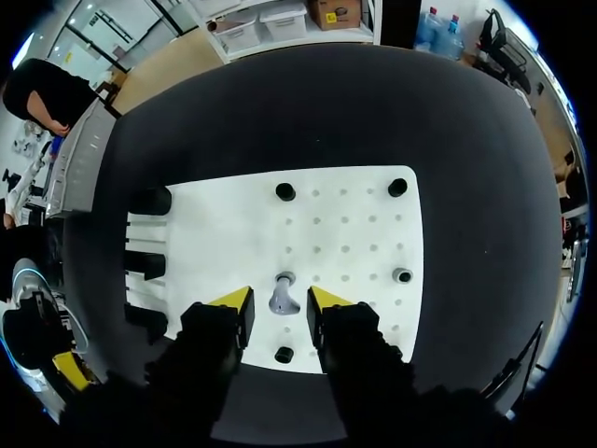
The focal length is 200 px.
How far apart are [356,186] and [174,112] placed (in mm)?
244

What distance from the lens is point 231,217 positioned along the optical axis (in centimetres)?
15.0

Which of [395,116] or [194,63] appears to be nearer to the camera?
[395,116]

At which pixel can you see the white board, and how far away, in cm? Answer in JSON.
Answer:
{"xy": [346, 225], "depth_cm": 13.0}

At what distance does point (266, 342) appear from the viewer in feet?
0.424

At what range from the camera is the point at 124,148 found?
0.230 m

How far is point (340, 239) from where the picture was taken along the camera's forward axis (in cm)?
12.9

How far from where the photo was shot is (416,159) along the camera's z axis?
0.421ft

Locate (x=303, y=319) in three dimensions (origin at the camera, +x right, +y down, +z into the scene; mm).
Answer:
(12, 72, 126)

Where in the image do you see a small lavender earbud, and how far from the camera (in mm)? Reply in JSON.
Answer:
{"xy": [282, 297], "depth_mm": 102}

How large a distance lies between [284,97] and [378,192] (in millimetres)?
125

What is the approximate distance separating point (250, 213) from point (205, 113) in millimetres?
138

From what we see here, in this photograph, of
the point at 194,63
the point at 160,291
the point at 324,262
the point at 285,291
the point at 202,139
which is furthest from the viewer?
the point at 194,63

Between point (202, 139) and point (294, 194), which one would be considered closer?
point (294, 194)

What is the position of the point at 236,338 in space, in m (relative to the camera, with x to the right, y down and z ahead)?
(-0.021, 0.050, 0.069)

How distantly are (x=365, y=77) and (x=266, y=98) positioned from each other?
10.3 centimetres

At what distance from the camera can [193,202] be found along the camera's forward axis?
0.162m

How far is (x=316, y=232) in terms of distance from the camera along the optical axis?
13.4cm

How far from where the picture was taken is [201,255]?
152 millimetres
